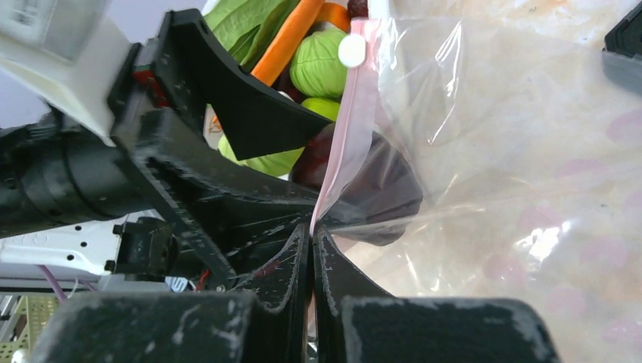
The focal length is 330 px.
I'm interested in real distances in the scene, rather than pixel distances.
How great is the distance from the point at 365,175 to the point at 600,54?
291 mm

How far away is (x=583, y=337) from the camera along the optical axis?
0.847 feet

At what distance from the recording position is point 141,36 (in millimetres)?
630

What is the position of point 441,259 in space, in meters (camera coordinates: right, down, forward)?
(0.125, 0.078, 0.338)

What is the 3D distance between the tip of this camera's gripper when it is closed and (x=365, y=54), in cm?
9.0

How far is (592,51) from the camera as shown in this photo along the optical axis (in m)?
0.307

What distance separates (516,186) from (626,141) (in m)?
0.089

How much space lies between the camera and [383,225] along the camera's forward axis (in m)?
0.187

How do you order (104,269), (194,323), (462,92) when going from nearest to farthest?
(194,323)
(462,92)
(104,269)

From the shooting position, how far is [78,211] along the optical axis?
159 mm

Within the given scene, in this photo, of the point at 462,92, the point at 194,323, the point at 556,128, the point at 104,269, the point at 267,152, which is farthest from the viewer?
the point at 104,269

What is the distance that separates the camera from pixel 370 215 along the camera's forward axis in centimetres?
18.2

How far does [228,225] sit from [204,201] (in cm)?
2.6

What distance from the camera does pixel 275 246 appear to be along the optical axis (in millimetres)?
175

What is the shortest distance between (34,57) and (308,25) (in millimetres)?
361

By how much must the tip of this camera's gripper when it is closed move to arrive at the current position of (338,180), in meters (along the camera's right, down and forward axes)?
(0.013, -0.022, 0.015)

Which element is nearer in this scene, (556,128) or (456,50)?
(556,128)

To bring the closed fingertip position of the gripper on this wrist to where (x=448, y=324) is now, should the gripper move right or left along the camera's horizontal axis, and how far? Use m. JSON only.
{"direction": "right", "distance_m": 0.016}

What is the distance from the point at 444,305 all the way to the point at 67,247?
0.476 m

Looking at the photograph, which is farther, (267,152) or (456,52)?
(456,52)

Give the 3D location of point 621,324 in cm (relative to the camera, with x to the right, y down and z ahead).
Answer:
(23.0, 10.8, 24.8)

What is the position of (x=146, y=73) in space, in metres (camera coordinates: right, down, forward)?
(-0.074, -0.047, 0.138)

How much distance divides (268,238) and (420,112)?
0.282 meters

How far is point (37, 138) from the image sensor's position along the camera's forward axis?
0.501ft

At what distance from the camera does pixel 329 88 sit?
0.412 meters

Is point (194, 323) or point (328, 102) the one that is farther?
point (328, 102)

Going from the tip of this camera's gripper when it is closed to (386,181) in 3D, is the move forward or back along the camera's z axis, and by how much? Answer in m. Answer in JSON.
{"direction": "forward", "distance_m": 0.042}
